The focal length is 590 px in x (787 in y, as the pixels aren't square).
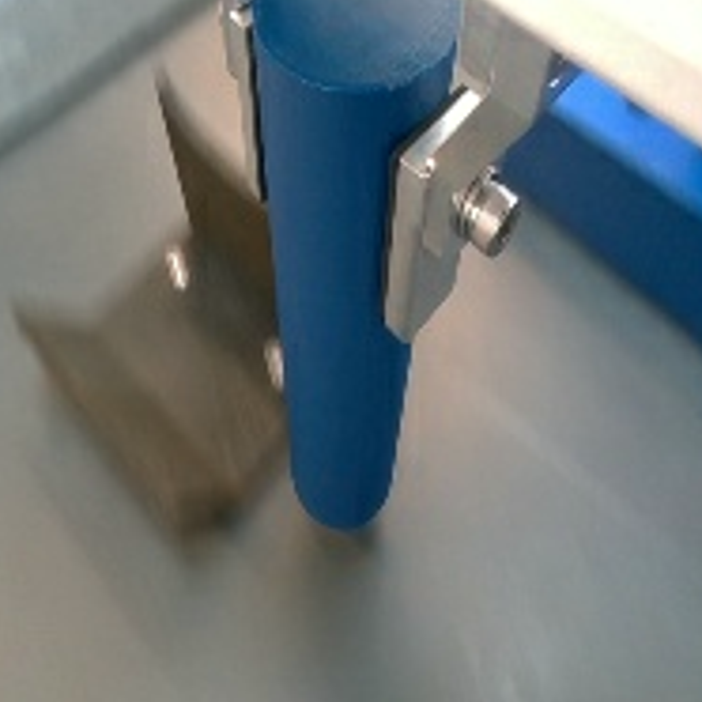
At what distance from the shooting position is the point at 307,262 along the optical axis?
136mm

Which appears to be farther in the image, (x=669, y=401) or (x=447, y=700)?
(x=669, y=401)

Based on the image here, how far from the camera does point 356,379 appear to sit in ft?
0.53

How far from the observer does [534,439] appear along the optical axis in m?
0.27

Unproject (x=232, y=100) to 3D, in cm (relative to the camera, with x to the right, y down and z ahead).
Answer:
(-8.0, -12.8, 39.3)

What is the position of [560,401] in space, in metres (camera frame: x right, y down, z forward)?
(0.095, 0.017, 0.273)

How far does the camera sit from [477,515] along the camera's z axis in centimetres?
24.9

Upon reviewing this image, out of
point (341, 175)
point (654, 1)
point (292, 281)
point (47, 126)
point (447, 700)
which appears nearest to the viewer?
point (654, 1)

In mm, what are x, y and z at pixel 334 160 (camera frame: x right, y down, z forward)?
(-3, -28, 114)

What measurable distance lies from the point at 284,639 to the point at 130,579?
0.07 meters

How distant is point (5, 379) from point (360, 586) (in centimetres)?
19.8

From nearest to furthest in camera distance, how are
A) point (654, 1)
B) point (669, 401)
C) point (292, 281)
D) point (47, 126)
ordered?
1. point (654, 1)
2. point (292, 281)
3. point (669, 401)
4. point (47, 126)

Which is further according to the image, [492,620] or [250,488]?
[250,488]

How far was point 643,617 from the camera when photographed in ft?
0.75

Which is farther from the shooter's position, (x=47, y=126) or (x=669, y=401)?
(x=47, y=126)

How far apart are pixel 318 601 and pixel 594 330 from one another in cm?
16.5

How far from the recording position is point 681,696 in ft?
0.70

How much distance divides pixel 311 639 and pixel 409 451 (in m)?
0.07

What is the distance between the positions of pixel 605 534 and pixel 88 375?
8.82 inches

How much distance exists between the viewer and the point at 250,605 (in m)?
0.23

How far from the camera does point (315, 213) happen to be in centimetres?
12.6

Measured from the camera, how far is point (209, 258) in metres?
0.31

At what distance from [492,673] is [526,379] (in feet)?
0.34
